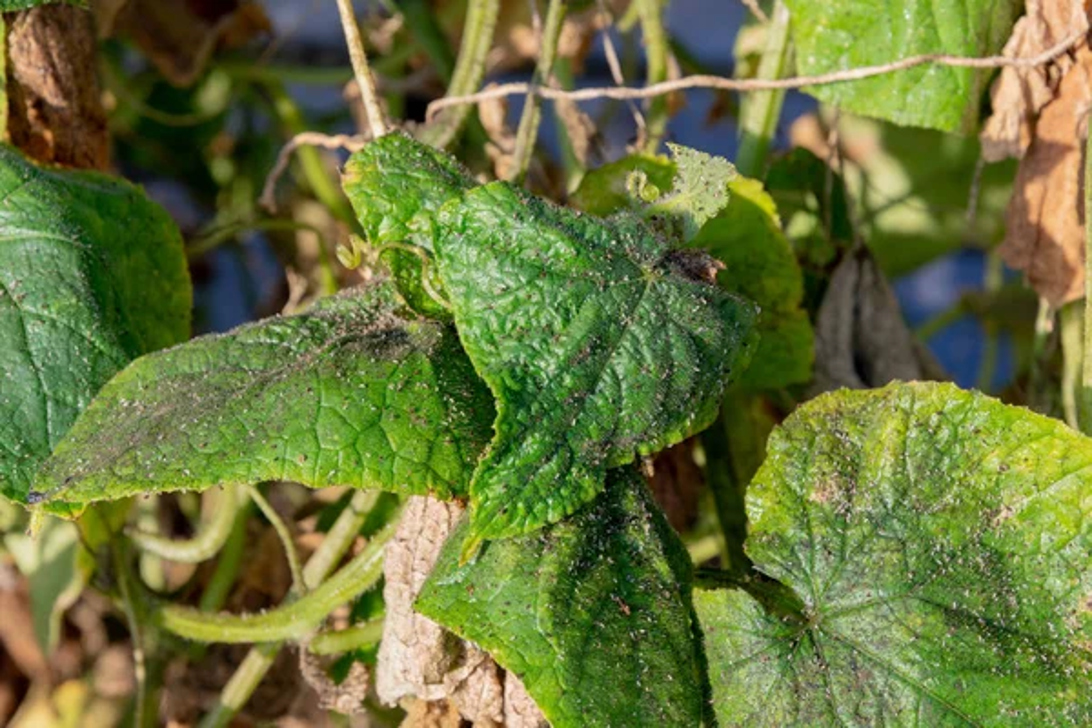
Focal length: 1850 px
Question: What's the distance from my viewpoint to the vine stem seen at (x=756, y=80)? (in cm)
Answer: 53.6 centimetres

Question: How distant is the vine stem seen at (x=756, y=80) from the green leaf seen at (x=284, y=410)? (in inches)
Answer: 7.1 inches

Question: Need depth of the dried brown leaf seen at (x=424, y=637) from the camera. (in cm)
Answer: 47.0 centimetres

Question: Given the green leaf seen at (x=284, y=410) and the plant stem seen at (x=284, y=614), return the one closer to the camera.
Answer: the green leaf

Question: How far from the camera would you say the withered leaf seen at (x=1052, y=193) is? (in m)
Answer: 0.540 metres

